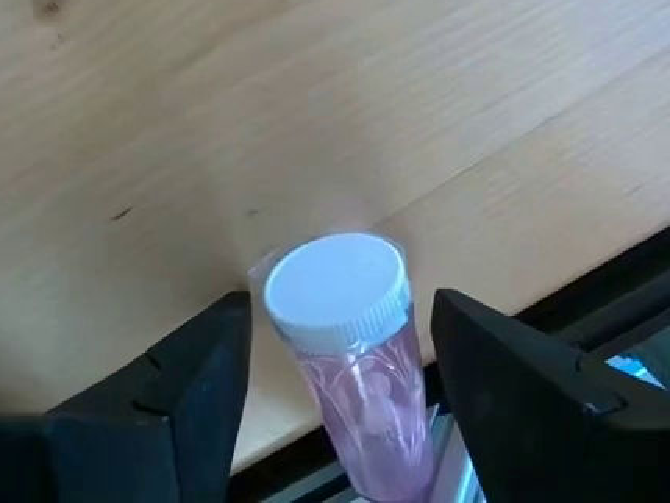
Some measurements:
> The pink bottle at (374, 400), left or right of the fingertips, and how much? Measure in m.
0.009 meters right
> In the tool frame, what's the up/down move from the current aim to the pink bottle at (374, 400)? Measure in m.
0.017 meters down
